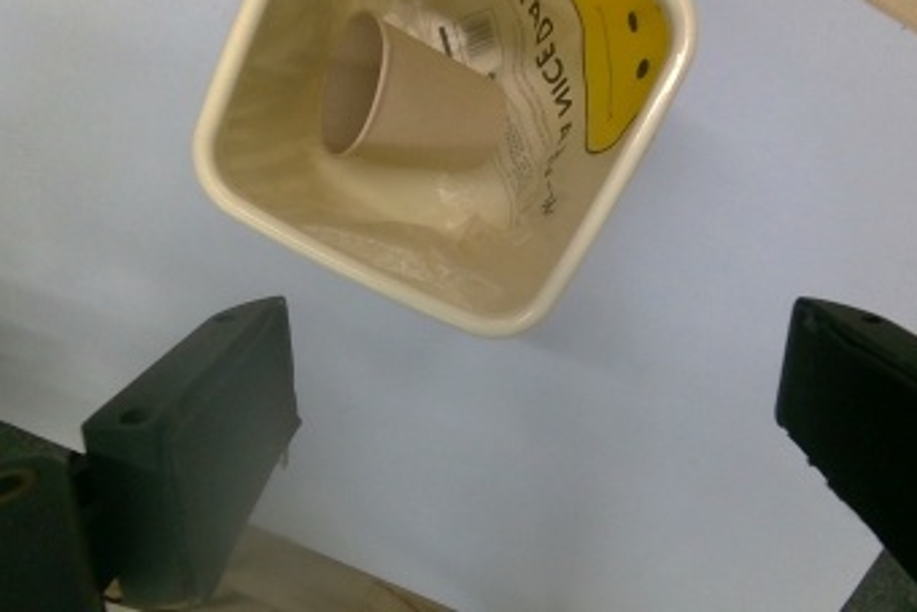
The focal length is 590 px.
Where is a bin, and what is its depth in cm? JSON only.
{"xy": [246, 168], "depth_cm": 25.6}
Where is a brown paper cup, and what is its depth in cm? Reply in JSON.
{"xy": [411, 95], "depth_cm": 28.1}
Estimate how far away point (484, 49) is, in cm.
34.1
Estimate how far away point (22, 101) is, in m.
0.353
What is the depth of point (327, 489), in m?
0.413
